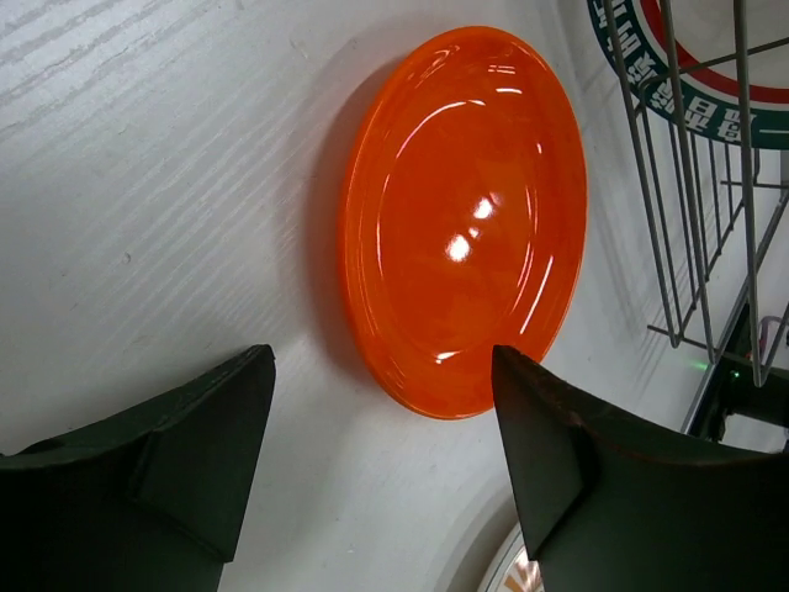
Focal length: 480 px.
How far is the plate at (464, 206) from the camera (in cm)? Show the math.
Real span ≈ 14.2 cm
Opposite edges: (434, 416), (490, 29)
Span in the image = sqrt((490 - 434)^2 + (416 - 29)^2) = 391 px
Distance = focal length * real span / span in the image = 480 * 14.2 / 391 = 17.4 cm
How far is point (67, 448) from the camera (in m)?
0.073
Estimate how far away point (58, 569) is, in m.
0.061
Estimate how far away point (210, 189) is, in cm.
13.0
